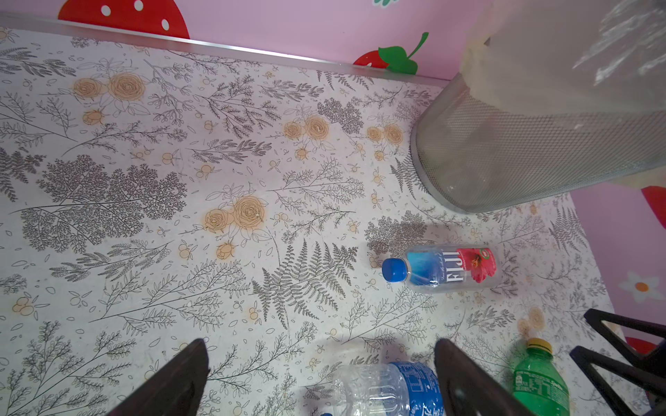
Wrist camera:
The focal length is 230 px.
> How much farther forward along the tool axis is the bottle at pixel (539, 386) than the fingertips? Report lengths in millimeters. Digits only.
136
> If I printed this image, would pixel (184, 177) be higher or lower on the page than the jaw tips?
higher
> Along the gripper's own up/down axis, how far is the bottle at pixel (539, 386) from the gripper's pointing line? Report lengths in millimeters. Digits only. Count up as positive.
-275
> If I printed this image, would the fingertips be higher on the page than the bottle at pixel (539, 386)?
yes
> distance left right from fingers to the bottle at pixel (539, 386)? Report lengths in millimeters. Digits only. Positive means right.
+316
